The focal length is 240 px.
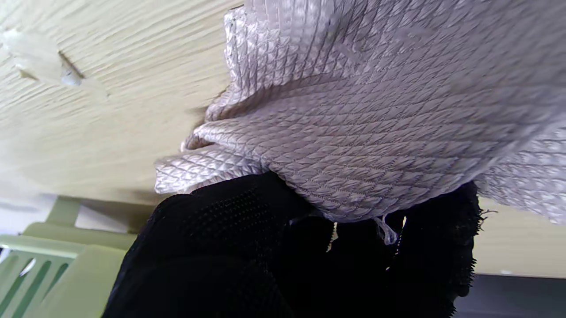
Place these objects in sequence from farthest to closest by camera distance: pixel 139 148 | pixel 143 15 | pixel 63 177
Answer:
pixel 63 177 > pixel 139 148 > pixel 143 15

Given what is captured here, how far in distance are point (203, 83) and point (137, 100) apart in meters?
0.040

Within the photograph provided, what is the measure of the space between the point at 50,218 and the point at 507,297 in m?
0.749

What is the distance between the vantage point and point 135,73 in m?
0.102

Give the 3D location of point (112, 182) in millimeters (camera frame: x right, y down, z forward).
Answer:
(-154, 18, 229)

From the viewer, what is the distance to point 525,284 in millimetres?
437

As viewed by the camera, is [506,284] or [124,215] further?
[506,284]

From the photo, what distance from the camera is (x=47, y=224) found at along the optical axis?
0.923 feet

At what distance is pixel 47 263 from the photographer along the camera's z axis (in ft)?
0.861

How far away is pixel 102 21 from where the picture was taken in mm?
83

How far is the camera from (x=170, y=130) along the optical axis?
0.138 meters

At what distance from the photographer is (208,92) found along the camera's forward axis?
10.7 cm

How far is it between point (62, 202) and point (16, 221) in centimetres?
38.7

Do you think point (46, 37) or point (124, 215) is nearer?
point (46, 37)

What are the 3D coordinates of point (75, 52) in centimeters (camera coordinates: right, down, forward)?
(-8.0, -4.5, 9.6)

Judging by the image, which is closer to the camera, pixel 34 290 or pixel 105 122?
pixel 105 122

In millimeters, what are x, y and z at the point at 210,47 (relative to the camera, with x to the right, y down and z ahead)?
(-23, -42, 87)

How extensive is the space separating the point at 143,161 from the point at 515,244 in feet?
1.232

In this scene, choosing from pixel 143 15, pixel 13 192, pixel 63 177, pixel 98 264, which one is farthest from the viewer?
pixel 13 192

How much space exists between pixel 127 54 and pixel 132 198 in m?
0.213

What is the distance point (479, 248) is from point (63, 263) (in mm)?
473

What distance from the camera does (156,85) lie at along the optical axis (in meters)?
0.108

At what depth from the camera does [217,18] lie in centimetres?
7.7
